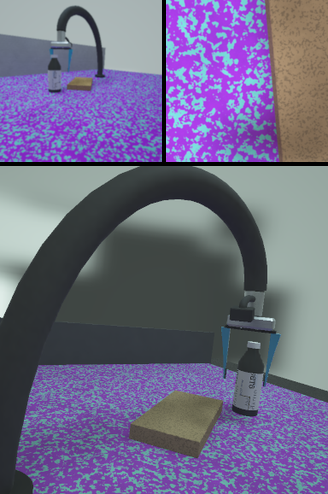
Q: I'd like the distance from the camera to the box at (326, 69). Measure in cm. Roughly is fine. Answer in JSON.
A: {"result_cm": 20}
Q: How far does the camera sit from point (186, 92), in cm? Roughly is fine. Answer in JSON.
A: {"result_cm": 23}
Q: Which object has the greater depth, point (228, 102) or point (317, 76)? Answer in JSON.
A: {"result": "point (228, 102)"}
